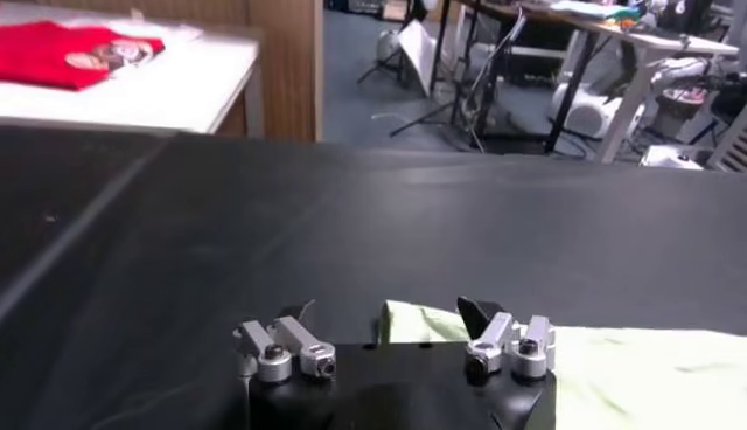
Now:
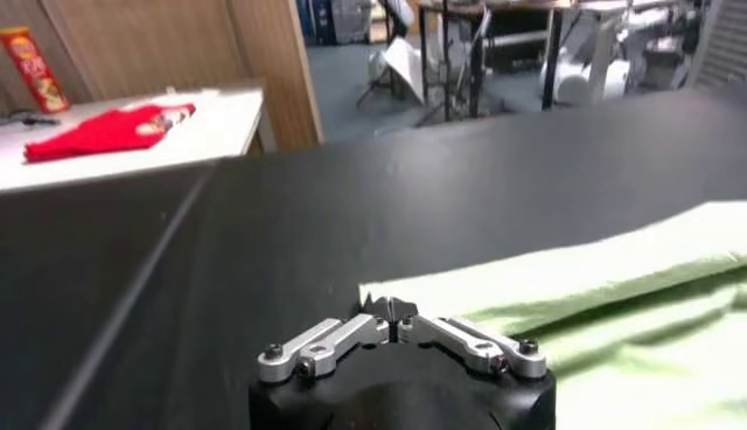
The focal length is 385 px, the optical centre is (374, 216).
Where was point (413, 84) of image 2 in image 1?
[422, 74]
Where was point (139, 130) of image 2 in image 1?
[72, 60]
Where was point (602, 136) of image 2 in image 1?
[721, 226]
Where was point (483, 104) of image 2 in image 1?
[491, 114]
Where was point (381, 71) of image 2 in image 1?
[390, 52]
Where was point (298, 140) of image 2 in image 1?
[290, 115]
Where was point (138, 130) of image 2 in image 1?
[71, 60]
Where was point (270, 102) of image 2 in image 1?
[265, 61]
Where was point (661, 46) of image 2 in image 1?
[677, 95]
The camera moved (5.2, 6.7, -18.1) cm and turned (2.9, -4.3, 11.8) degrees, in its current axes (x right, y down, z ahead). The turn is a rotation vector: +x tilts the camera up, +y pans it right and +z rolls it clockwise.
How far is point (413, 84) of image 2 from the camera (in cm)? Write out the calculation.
Same point in image 1: (422, 74)
Lens distortion: small
Corrected for the turn = (422, 74) rotated by (-2.9, 4.3, -11.8) degrees = (422, 85)
Disparity in x = 422 − 413 = 9 px, too small to triangulate
Depth by eye ≈ 316.1 cm
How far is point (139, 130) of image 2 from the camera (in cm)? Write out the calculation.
Same point in image 1: (72, 60)
Lens distortion: small
Corrected for the turn = (72, 60) rotated by (-2.9, 4.3, -11.8) degrees = (99, 147)
Disparity in x = 99 − 139 = -40 px
Pixels from centre = 99 − 374 = -275 px
Depth = (focal length × move right − pixels from centre × move ahead) ÷ disparity = (385 × 5.2 − (-275) × (-18.1)) ÷ (-40) = (2002 − 4977.5) ÷ (-40) = -2975.5 ÷ (-40) = 74.4 cm
